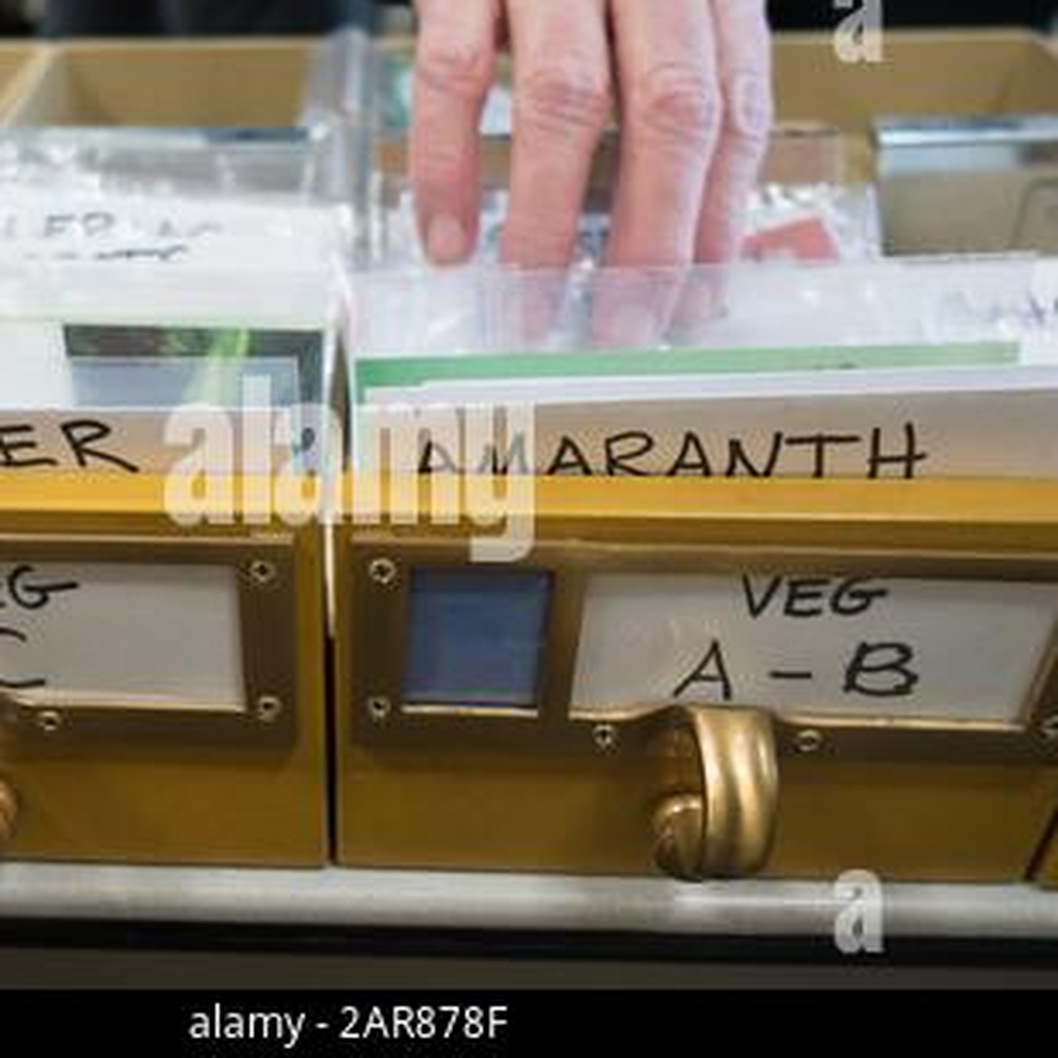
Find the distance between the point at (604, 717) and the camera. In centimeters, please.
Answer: The range from the camera to the point at (604, 717) is 33.0 centimeters.
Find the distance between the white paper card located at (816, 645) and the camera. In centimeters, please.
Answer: The range from the camera to the white paper card located at (816, 645) is 32.1 centimeters.
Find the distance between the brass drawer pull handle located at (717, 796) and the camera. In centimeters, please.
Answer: The range from the camera to the brass drawer pull handle located at (717, 796) is 30.8 centimeters.
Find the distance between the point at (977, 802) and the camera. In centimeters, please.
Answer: The range from the camera to the point at (977, 802) is 34.2 centimeters.
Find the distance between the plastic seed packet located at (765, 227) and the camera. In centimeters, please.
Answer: The range from the camera to the plastic seed packet located at (765, 227) is 44.2 centimeters.
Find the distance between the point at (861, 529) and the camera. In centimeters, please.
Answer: The range from the camera to the point at (861, 529) is 30.1 centimeters.
